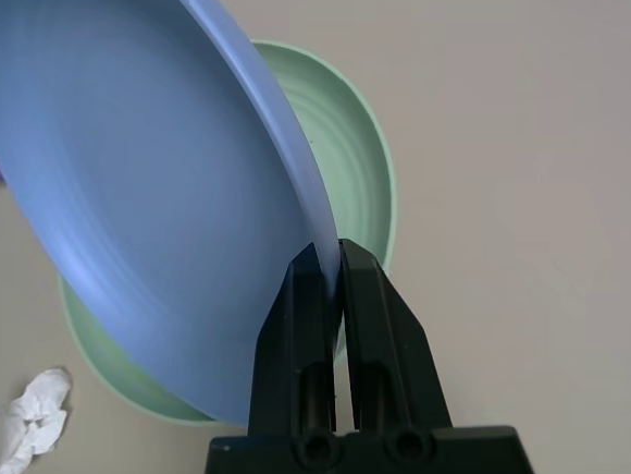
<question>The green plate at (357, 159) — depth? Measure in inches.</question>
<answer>About 8.3 inches from the camera.</answer>
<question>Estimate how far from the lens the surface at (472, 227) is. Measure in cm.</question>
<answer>I'd estimate 20.0 centimeters.</answer>
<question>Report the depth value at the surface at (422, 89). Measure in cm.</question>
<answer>About 21.9 centimeters.</answer>
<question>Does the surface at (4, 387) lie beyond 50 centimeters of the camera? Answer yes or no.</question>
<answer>no</answer>
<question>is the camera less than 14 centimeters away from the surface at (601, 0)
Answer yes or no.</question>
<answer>no</answer>
